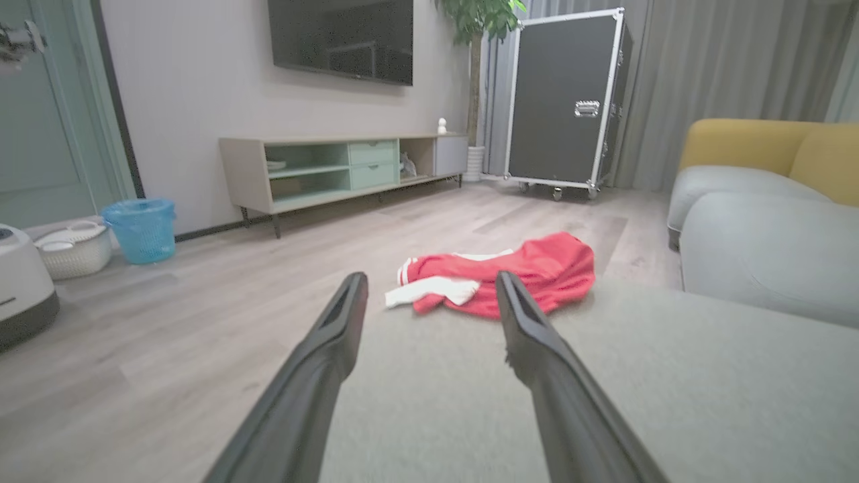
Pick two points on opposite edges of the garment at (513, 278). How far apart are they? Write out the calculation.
True span ≈ 27.3 cm
Edge pixels: (386, 301), (593, 265)
Span in pixels = √((593 − 386)² + (301 − 265)²) = 210 px
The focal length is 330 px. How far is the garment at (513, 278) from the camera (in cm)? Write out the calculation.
Distance = focal length × true span / span in pixels = 330 × 27.3 / 210 = 42.9 cm
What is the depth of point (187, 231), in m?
1.680
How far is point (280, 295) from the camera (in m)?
1.179
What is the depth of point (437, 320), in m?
0.375
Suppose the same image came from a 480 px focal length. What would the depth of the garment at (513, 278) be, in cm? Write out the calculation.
Distance = focal length × true span / span in pixels = 480 × 27.3 / 210 = 62.4 cm
